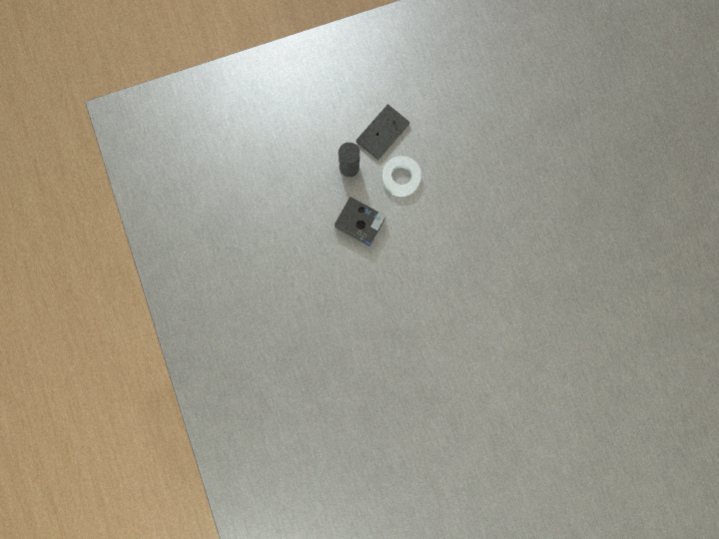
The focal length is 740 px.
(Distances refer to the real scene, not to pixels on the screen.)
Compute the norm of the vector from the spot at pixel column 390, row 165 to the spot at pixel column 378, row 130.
6.2 centimeters
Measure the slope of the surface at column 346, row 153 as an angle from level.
1 deg
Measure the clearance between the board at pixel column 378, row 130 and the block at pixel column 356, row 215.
7.9 centimeters
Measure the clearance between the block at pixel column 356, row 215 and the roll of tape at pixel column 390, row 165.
4.1 centimeters
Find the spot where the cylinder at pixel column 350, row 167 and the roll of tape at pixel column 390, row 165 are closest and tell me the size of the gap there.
3.7 centimeters
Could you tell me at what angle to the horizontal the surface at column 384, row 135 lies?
1 deg
